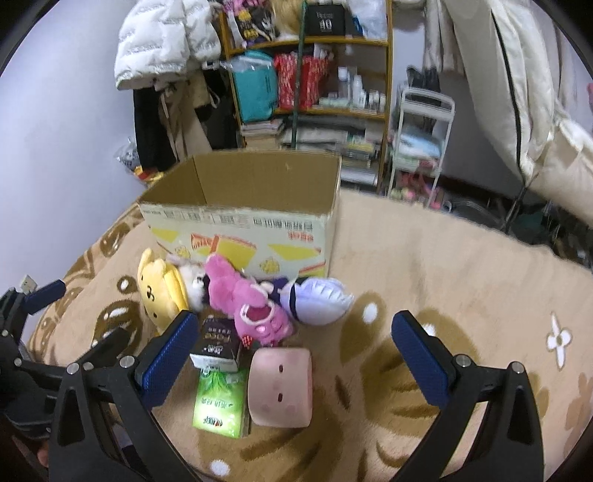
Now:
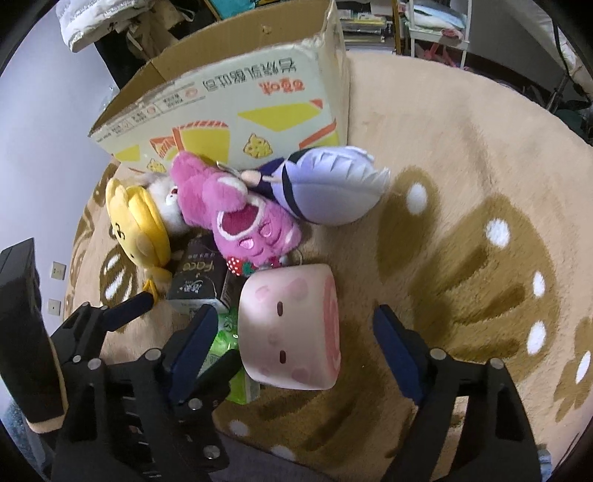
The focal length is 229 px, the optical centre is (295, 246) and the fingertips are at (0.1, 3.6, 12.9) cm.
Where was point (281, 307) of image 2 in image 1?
[282, 368]
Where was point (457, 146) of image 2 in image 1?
[404, 276]
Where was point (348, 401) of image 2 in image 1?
[315, 444]
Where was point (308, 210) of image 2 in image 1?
[302, 315]
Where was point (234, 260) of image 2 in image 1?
[248, 337]
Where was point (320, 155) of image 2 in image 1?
[315, 283]
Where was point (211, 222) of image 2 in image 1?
[234, 310]
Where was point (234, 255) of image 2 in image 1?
[250, 334]
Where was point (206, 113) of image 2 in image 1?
[246, 236]
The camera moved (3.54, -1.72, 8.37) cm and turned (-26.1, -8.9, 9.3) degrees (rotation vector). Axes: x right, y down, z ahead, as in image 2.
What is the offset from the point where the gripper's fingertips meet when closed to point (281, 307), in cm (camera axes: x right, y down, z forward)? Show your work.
In image 1: (282, 368)
Lens distortion: too large to triangulate
Depth by eye ~ 11.7 cm
Right of the camera = (x - centre x) * depth / focal length = (281 - 295) * 11.7 / 229 = -0.7 cm
Down from the camera = (y - centre y) * depth / focal length = (307 - 246) * 11.7 / 229 = 3.1 cm
Offset = (right, down, depth) - fingertips = (-0.7, 3.1, 11.7) - (0.1, 3.6, 12.9) = (-0.8, -0.5, -1.2) cm
Between the fingers? yes
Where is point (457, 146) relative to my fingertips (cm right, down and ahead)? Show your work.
In image 1: (404, 276)
Lens distortion: too large to triangulate
Depth by eye ~ 15.6 cm
Right of the camera ~ 14.8 cm
Down from the camera ~ -9.1 cm
Offset = (right, down, depth) - fingertips = (14.8, -9.1, 15.6) - (0.1, 3.6, 12.9) = (14.7, -12.7, 2.7) cm
Between the fingers? no
